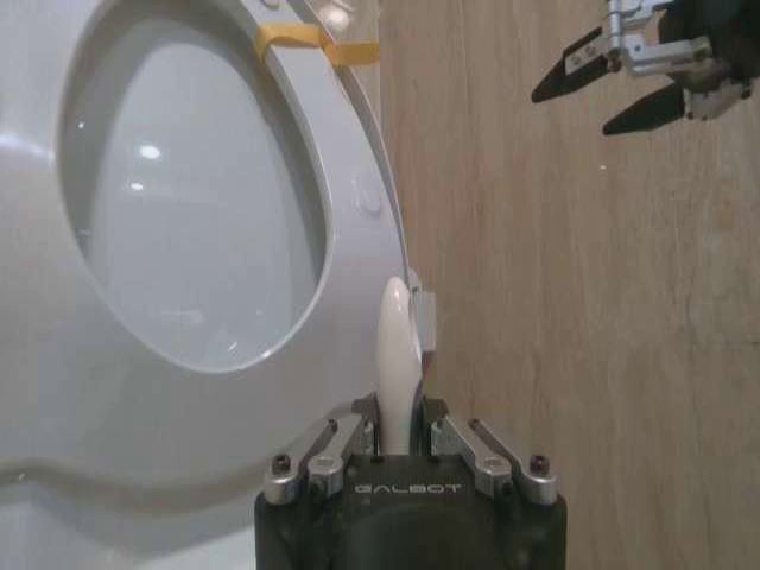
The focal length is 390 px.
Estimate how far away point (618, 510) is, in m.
0.529
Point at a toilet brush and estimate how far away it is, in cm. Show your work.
Position in the image: (394, 356)
Edges: (378, 366), (422, 365)
Size in pixels = √((422 - 378)² + (366 - 365)²) = 44 px
Physical size ≈ 2.1 cm
Distance = focal length × physical size / size in pixels = 390 × 2.1 / 44 = 18.6 cm
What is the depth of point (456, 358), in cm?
75.9
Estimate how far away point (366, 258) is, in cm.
37.0
